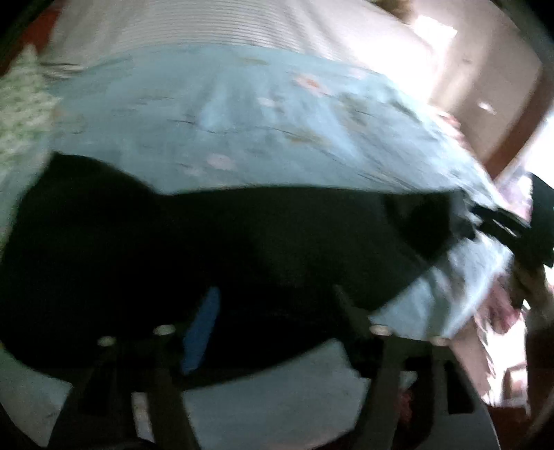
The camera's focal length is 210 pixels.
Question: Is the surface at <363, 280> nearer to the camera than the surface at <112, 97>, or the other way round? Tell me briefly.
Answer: The surface at <363, 280>, it seems.

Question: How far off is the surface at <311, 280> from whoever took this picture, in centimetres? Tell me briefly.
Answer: Approximately 20.4cm.

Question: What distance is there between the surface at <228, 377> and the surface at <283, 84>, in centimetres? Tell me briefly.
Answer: 52.3cm

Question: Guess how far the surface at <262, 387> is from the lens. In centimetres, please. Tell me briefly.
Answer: 14.9cm, roughly.

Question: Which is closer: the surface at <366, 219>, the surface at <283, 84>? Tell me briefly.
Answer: Going with the surface at <366, 219>.

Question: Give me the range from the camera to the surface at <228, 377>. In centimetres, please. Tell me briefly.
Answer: Approximately 14.8cm.

